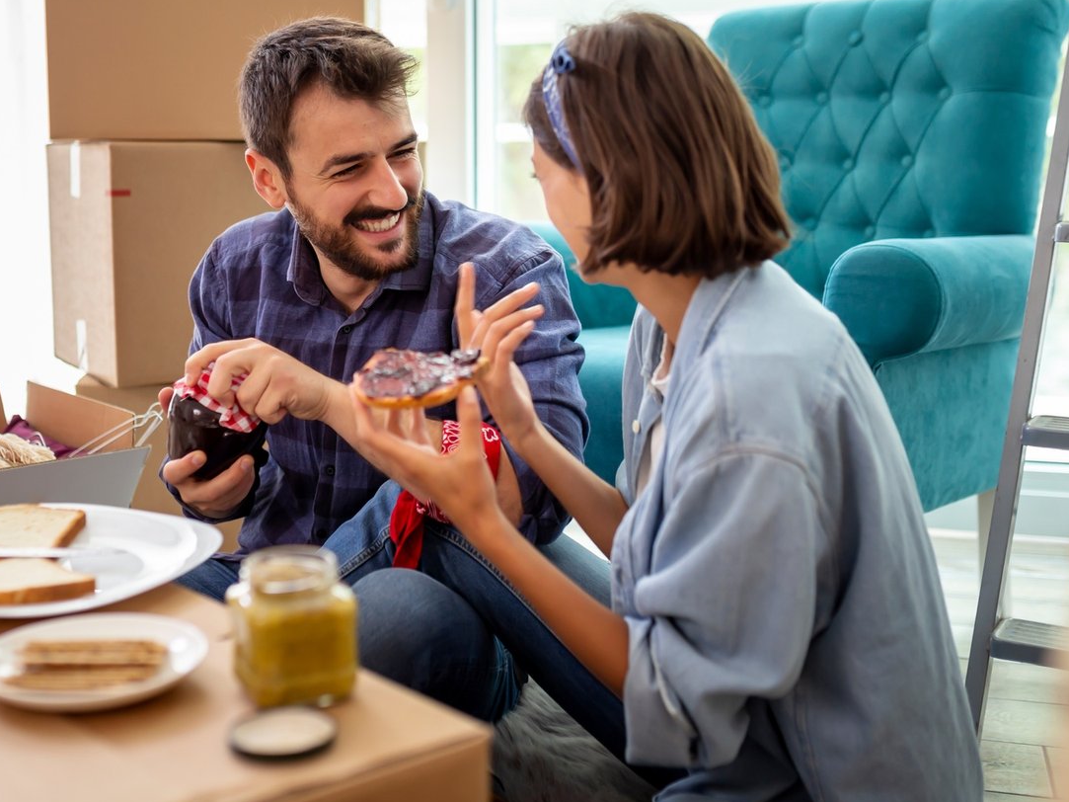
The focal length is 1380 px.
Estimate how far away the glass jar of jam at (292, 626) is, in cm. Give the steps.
Opposite edges: (292, 545), (292, 705)
Actual span ≈ 9.7 cm
Span in the image = 705 - 545 = 160 px
Distance from the camera = focal length · actual span / span in the image = 1380 · 9.7 / 160 = 83.7 cm
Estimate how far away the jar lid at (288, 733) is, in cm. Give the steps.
Opposite edges: (227, 740), (337, 727)
Actual span ≈ 6.4 cm
Span in the image = √((337 - 227)² + (740 - 727)²) = 111 px
Distance from the camera = focal length · actual span / span in the image = 1380 · 6.4 / 111 = 79.6 cm
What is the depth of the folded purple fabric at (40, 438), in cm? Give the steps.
Opposite edges: (7, 422), (73, 453)
Actual span ≈ 10.7 cm
Span in the image = √((73 - 7)² + (453 - 422)²) = 73 px
Distance from the camera = focal length · actual span / span in the image = 1380 · 10.7 / 73 = 202.3 cm
